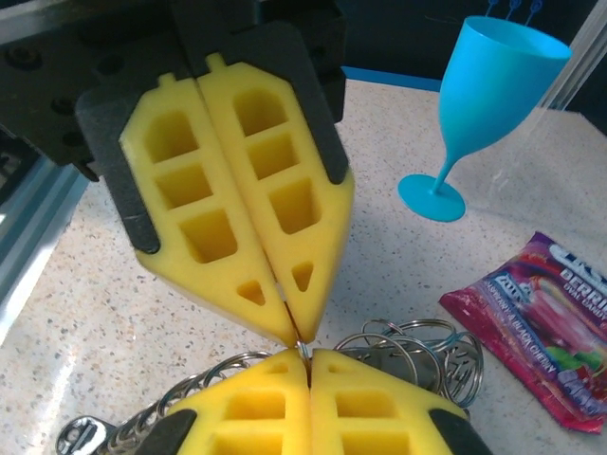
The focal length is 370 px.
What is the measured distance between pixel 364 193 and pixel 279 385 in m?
0.329

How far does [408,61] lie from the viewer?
64.3 cm

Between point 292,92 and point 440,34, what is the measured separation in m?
0.645

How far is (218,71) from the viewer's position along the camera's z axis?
0.278 ft

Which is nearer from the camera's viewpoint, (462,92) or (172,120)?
(172,120)

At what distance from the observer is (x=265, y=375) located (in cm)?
7.6

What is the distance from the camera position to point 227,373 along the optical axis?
0.761 feet

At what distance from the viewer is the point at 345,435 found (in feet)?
0.186

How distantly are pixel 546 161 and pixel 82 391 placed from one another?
22.69 inches

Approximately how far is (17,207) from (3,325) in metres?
0.114

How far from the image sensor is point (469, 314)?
0.283 meters

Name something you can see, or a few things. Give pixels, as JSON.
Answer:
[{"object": "keyring", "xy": [225, 364]}]

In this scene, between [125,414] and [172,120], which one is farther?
[125,414]

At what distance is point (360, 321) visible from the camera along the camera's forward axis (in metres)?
0.277

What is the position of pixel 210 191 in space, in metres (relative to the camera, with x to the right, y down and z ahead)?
(-0.022, -0.009, 0.086)

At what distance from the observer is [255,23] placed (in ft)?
0.292

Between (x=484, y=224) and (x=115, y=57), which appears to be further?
(x=484, y=224)

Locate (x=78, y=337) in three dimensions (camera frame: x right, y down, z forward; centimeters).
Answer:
(-14.4, 6.8, 23.3)
